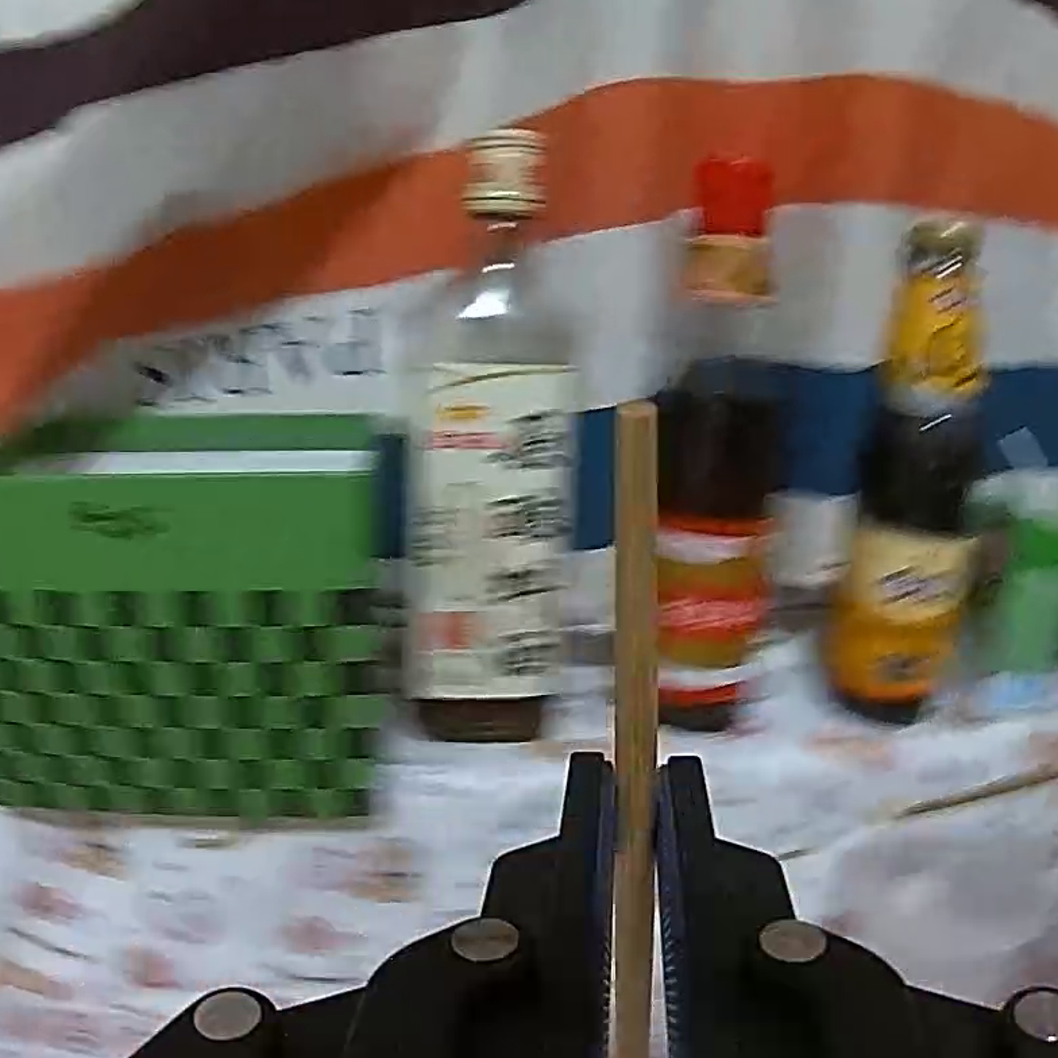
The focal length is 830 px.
**Suppose the white label seen at 495,446 is to be moved into the yellow label seen at 931,354's column of the photo. Is the needed shift toward the left?**
no

**To describe the yellow label seen at 931,354 compared to the small green carton seen at 151,628 in real life, which word is inaccurate, bigger or smaller?**
bigger

**If only the right half of the picture were kept, would the yellow label seen at 931,354 be cropped out?**
no

**To find the small green carton seen at 151,628 in a copy of this photo flipped top-to-bottom, should you look on the right or left?**
left

**Claim one says the small green carton seen at 151,628 is the smaller object; claim two says the yellow label seen at 931,354 is the smaller object. Which is wrong, claim one or claim two?**
claim one

